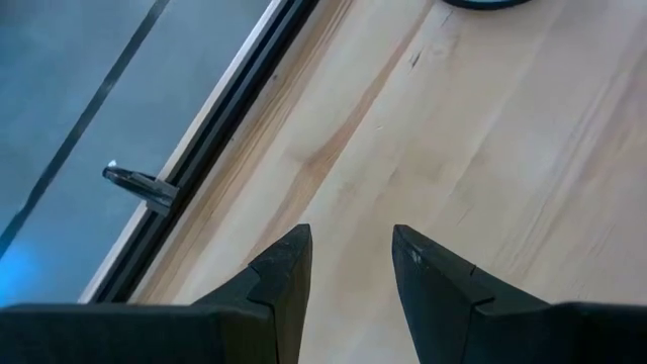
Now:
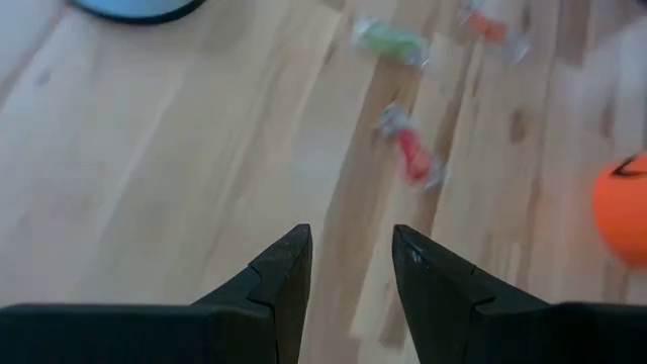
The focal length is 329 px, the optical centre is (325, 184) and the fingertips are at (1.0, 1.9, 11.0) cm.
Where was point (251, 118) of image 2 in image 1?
[611, 96]
